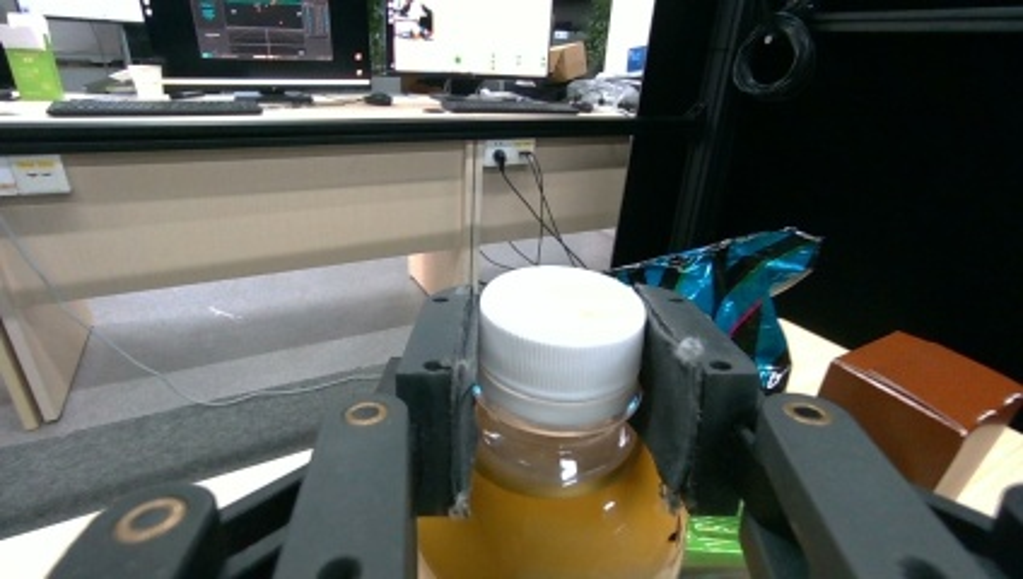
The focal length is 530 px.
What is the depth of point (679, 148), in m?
1.366
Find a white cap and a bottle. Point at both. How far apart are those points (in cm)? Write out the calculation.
White cap: at (563, 317), depth ~ 8.3 cm
Bottle: at (573, 517), depth ~ 8.0 cm
Gap in the image plane ~ 3.0 cm
Depth gap = 8.3 - 8.0 = 0.3 cm
Total distance = sqrt(gap in the image plane**2 + depth gap**2) = sqrt(3.0**2 + 0.3**2) = 3.0 cm
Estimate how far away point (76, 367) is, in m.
1.493
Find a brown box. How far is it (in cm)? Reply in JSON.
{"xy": [927, 401], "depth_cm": 18.8}
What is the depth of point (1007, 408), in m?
0.192
